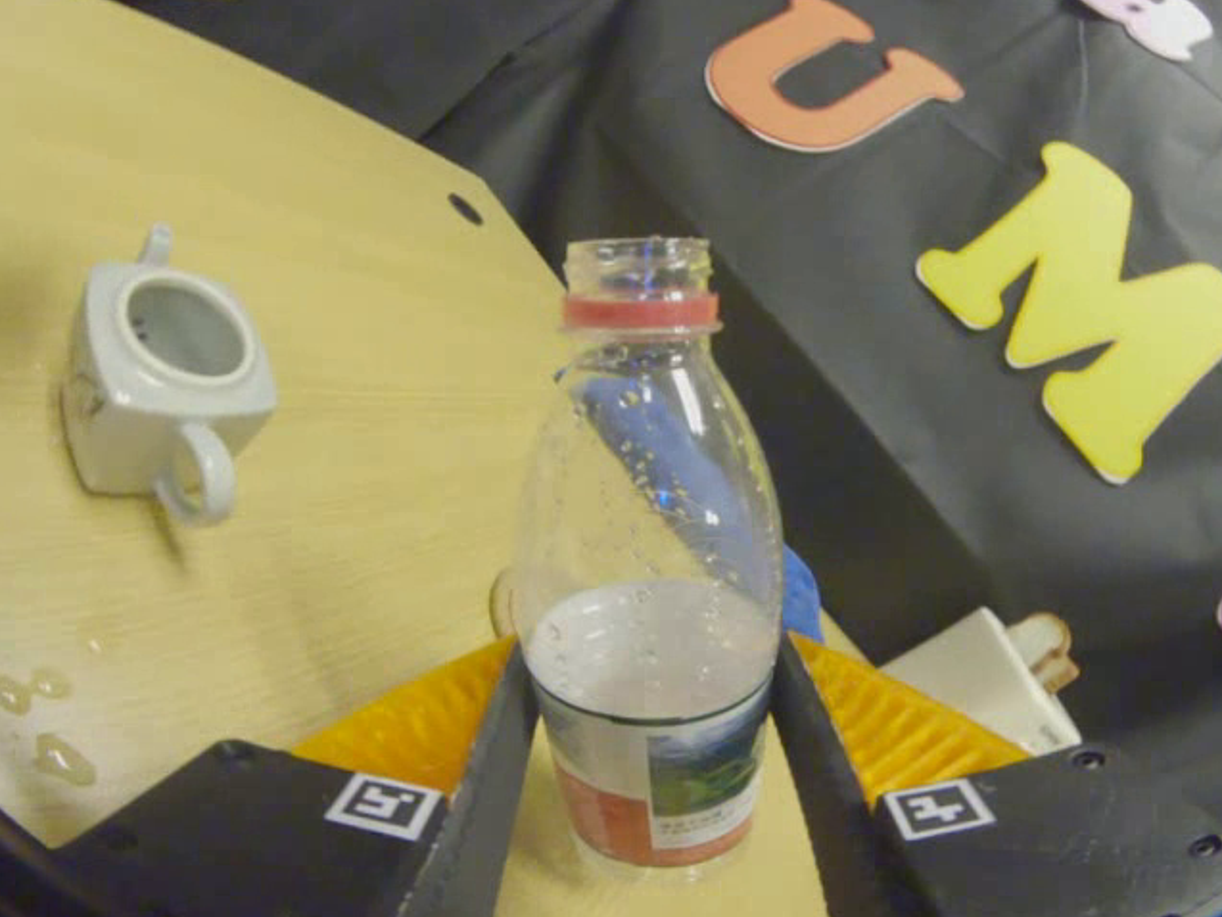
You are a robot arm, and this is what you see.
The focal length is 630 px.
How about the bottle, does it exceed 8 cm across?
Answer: no
